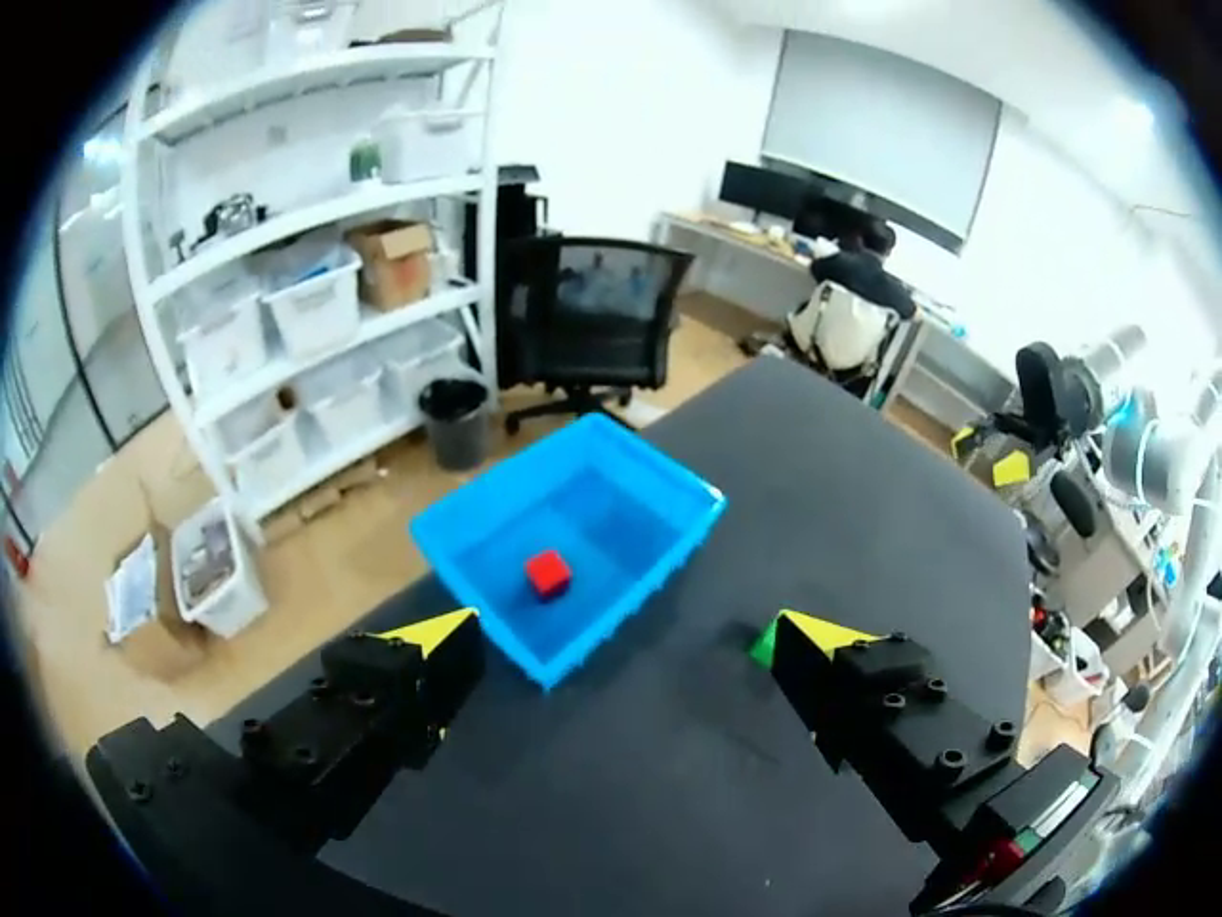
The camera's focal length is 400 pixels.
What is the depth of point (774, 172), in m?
2.164
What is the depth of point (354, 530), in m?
1.109
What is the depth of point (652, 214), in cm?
222.1
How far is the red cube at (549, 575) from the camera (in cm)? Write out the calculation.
True size: about 3.9 cm
Endpoints: (537, 554), (560, 594)
Size in pixels = sqrt((560 - 537)^2 + (594 - 554)^2) = 46 px
Depth = focal length * true size / size in pixels = 400 * 3.9 / 46 = 33.9 cm
